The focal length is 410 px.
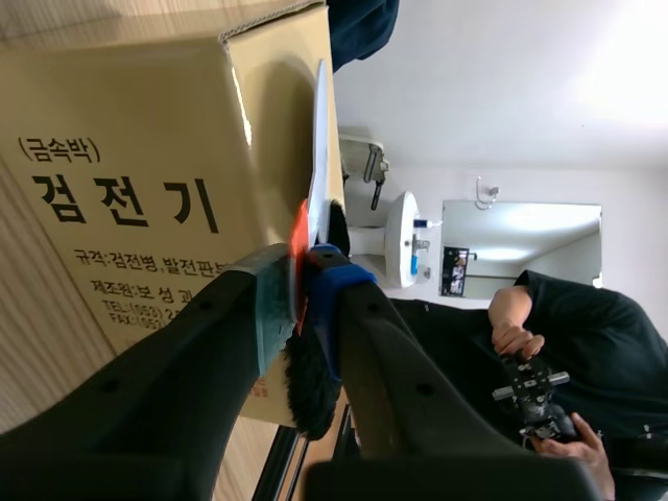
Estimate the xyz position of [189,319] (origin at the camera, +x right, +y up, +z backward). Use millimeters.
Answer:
(-30, -14, -81)

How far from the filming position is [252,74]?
12.0 centimetres

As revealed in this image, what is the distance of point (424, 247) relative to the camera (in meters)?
2.701

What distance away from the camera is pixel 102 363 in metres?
0.205

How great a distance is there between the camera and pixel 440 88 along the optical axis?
183.5 centimetres

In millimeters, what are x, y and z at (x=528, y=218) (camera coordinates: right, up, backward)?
(1238, 195, -2676)

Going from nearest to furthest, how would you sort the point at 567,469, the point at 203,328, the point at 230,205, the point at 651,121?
the point at 567,469
the point at 203,328
the point at 230,205
the point at 651,121

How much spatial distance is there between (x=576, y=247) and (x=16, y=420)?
303.0 cm

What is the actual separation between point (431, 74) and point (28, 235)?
181.9cm

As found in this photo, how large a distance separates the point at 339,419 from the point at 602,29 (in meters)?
1.519

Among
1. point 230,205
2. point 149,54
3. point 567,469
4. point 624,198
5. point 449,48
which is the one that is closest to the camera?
point 567,469

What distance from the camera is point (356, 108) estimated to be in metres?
2.100

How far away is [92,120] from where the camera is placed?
4.94 inches

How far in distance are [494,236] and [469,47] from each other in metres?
1.574

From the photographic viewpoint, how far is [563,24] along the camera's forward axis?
1.370m

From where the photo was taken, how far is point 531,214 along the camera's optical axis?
2.652 metres

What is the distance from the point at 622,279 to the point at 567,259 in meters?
0.387

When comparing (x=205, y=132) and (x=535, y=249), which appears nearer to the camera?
(x=205, y=132)

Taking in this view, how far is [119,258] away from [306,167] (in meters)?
0.084

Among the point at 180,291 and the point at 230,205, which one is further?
the point at 180,291

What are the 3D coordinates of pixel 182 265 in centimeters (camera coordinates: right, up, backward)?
(-6.1, -0.7, -15.6)

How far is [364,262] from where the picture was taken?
2.658m
